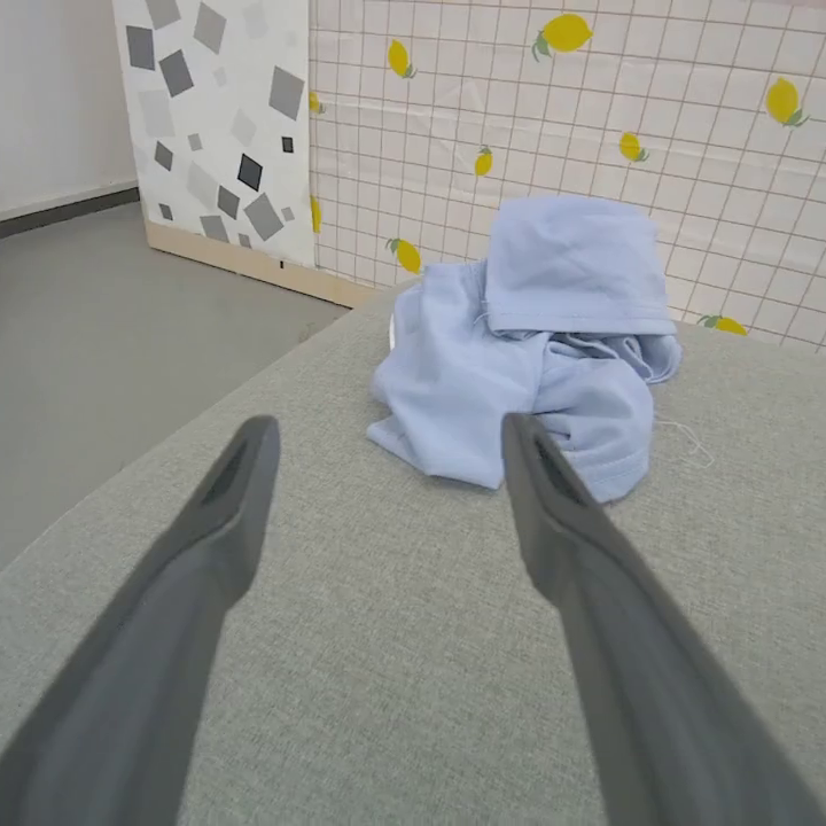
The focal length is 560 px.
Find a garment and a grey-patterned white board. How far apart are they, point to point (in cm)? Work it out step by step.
Garment: pixel (537, 328), depth ≈ 32.8 cm
Grey-patterned white board: pixel (216, 53), depth ≈ 114.3 cm
Difference across the image ≈ 77.9 cm
Depth difference = 114.3 - 32.8 = 81.5 cm
Total distance = sqrt(difference across the image^2 + depth difference^2) = sqrt(77.9^2 + 81.5^2) = 112.7 cm
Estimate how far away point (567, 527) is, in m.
0.078
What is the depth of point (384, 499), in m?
0.285
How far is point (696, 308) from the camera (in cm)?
91.3
